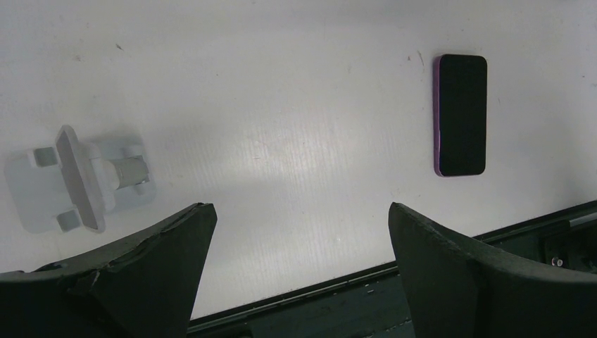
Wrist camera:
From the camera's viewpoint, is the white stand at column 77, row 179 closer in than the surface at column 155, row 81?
yes
